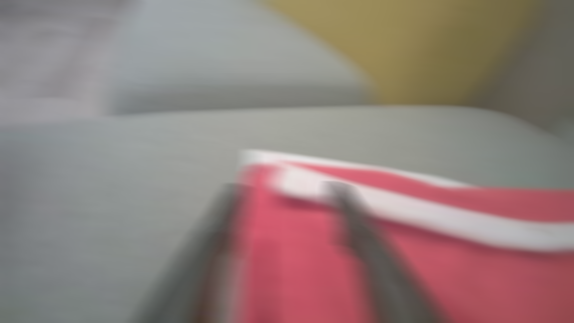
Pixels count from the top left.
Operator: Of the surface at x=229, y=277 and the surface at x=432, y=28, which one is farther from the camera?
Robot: the surface at x=432, y=28
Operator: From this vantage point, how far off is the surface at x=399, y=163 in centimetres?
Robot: 21.4 centimeters
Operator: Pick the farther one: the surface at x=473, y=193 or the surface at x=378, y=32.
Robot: the surface at x=378, y=32
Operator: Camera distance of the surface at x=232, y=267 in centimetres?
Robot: 11.8 centimeters
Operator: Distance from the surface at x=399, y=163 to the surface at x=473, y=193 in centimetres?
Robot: 6.4 centimeters
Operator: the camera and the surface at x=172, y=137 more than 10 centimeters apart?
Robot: yes
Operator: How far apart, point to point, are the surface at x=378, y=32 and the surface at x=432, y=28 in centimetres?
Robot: 13.6 centimeters
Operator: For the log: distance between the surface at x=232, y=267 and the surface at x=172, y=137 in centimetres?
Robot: 13.4 centimeters
